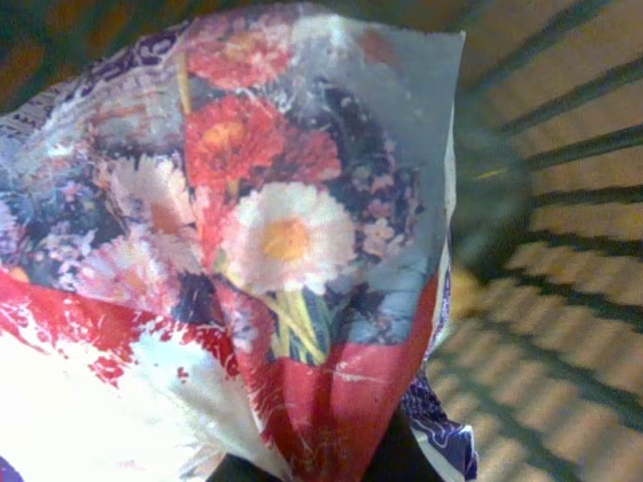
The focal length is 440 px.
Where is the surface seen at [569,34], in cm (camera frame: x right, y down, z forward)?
(10.7, -8.9, 18.4)

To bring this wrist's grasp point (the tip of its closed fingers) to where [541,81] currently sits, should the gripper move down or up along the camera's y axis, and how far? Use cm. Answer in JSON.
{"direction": "up", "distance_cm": 11.6}

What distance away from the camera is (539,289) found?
0.250 m

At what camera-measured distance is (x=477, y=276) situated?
0.295 metres

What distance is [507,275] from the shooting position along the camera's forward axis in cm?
28.3

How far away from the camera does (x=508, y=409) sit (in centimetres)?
21.4

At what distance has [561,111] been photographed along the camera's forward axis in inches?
8.99

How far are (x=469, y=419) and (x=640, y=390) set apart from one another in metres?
0.087

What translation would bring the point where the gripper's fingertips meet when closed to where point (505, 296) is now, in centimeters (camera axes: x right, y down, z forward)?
(11.5, 0.1, 17.7)

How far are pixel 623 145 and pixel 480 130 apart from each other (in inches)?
3.50

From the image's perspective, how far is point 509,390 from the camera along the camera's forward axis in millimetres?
221

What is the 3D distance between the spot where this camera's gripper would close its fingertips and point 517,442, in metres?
0.149

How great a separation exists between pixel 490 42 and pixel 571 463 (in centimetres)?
20.1

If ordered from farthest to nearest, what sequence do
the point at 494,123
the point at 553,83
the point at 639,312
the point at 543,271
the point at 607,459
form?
the point at 494,123 → the point at 543,271 → the point at 553,83 → the point at 639,312 → the point at 607,459

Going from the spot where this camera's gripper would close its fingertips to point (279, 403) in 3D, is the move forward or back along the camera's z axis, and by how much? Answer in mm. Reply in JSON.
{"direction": "back", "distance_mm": 32}

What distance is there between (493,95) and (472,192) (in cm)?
6.3

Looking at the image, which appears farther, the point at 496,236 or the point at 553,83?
the point at 496,236

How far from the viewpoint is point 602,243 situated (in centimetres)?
22.8

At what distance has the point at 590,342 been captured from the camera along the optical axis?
20.0cm

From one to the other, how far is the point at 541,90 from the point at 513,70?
0.72 inches

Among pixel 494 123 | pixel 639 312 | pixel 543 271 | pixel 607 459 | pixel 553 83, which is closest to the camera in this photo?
pixel 607 459

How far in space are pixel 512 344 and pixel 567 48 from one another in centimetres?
15.3

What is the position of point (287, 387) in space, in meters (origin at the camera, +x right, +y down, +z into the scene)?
(-0.005, 0.022, 0.064)

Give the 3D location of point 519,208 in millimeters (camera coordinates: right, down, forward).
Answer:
(133, -22, 289)

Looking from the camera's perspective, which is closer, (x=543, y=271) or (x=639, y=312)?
(x=639, y=312)

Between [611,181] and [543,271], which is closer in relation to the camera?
[611,181]

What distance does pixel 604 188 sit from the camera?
0.764 ft
